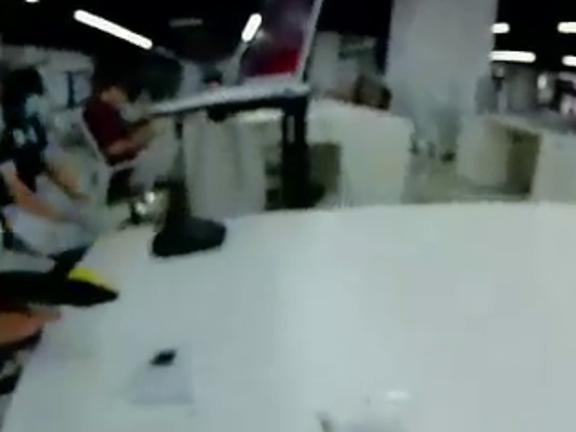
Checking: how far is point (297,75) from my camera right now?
Looks like 0.647 m.

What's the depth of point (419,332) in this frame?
It's roughly 0.295 m from the lens.

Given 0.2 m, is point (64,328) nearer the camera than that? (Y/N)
N

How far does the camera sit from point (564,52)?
Point (564,52) sits about 3.709 m away.

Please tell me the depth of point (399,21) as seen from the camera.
The camera is 3.951 m from point (399,21).

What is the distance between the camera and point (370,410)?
0.220 m, roughly.

